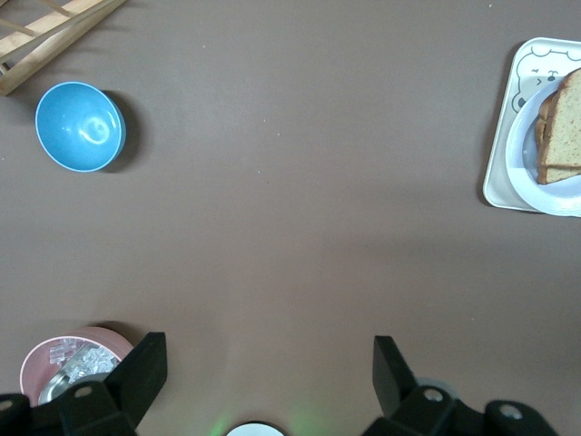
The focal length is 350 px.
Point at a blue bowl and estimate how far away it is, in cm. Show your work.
Pixel: (79, 122)
Endpoints: (49, 156), (108, 97)
Size in the image = sqrt((108 - 49)^2 + (156 - 97)^2) = 83 px
Physical size: about 13.4 cm
Distance = focal length * physical size / size in the image = 350 * 13.4 / 83 = 56.5 cm
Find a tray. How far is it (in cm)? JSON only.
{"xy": [543, 59], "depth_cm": 55.1}
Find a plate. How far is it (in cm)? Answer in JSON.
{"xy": [559, 197], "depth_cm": 59.6}
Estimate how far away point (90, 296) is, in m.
0.659
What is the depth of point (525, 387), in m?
0.675
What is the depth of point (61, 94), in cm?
54.2
